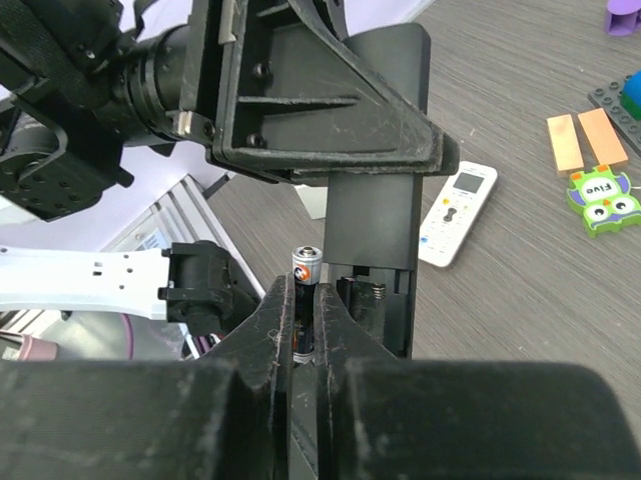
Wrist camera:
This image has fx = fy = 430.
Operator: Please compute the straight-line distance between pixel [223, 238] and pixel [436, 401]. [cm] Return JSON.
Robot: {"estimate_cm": 62.8}
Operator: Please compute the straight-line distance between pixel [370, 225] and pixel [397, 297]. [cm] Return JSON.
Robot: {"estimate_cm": 2.9}
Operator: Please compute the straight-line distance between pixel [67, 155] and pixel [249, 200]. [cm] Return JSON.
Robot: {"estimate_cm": 41.8}
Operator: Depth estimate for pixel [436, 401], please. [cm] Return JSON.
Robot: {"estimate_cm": 3.3}
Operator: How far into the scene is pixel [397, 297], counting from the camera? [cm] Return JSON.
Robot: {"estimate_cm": 16.1}
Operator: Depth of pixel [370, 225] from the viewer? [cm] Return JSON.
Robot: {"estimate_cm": 16.6}
